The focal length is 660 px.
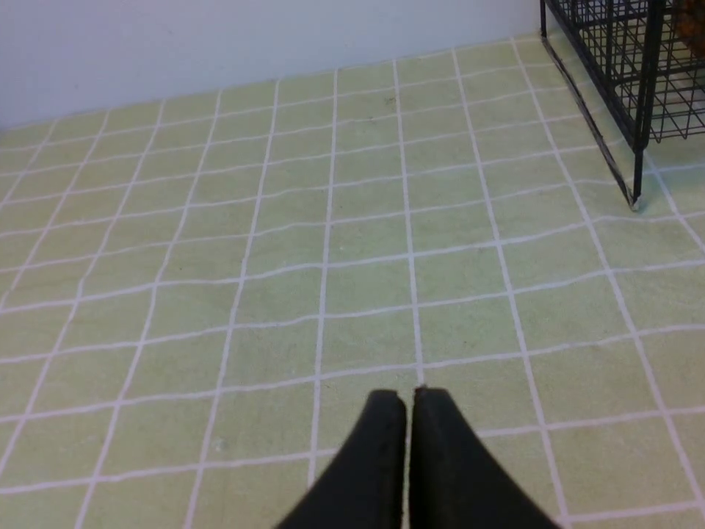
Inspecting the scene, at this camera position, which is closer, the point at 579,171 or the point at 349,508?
the point at 349,508

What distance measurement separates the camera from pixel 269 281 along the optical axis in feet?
1.246

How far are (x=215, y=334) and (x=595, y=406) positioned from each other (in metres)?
0.193

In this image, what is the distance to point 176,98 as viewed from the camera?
593 millimetres

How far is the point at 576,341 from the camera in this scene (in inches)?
11.98

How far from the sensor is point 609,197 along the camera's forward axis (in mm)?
379

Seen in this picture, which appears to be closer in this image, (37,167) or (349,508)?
(349,508)

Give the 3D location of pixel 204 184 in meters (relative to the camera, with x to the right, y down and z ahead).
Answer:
(-0.103, -0.056, 0.474)

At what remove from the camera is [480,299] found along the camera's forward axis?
0.337 meters

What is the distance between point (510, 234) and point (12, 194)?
1.218 feet

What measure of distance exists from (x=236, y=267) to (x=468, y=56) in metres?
0.291

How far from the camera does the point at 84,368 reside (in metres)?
0.353

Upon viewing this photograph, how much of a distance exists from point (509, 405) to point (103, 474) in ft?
0.590

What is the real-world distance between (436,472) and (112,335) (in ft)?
1.044

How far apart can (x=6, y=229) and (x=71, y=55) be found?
182 millimetres

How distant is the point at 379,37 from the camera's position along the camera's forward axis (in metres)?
0.555

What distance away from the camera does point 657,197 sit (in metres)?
0.370

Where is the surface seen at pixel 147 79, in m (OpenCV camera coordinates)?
(-0.175, -0.158, 0.584)

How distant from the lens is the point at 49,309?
397mm

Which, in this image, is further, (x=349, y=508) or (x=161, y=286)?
(x=161, y=286)

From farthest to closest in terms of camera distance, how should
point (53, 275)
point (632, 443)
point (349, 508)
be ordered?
point (53, 275)
point (632, 443)
point (349, 508)

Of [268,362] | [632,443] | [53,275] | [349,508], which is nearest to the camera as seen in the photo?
[349,508]

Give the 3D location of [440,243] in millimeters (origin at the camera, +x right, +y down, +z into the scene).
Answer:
(51, -12, 376)
